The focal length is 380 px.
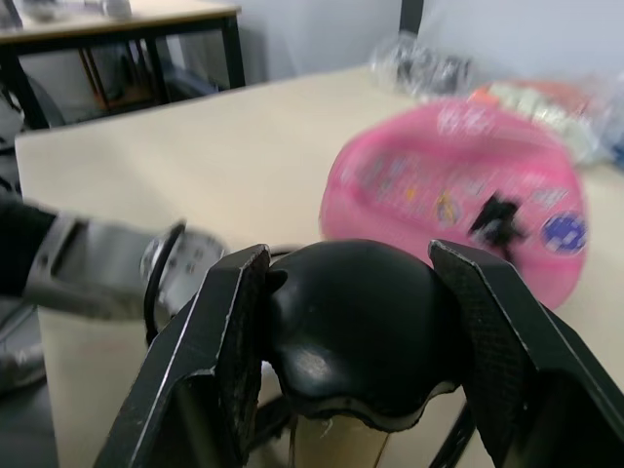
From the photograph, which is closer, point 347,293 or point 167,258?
point 347,293

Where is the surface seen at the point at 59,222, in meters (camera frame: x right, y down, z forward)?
(-0.149, -0.003, 0.224)

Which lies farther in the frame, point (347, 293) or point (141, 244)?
point (141, 244)

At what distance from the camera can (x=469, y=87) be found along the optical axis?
0.622 m

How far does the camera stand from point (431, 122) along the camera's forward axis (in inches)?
9.06

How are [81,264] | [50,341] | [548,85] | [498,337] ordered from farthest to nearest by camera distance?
1. [548,85]
2. [50,341]
3. [81,264]
4. [498,337]

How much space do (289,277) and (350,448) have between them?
40mm

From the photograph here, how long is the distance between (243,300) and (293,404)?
0.069 ft

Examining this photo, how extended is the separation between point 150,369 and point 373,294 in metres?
0.042

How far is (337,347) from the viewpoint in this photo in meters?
0.069

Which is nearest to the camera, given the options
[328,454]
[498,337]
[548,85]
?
[498,337]

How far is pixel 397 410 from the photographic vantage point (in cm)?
6.4

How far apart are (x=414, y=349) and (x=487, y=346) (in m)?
0.013

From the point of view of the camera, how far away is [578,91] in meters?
0.549

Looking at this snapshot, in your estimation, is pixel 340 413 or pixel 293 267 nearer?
pixel 340 413

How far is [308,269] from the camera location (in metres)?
0.084

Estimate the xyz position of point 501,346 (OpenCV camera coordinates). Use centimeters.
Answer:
(3.2, 2.0, 6.4)

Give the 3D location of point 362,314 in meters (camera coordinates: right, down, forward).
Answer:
(0.009, 0.016, 0.072)

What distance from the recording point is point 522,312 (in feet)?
0.208

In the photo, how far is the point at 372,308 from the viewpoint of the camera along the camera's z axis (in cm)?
7.4

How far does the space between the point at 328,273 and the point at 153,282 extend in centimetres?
16.7

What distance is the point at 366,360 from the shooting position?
0.067 m

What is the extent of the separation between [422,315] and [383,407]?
0.019 metres
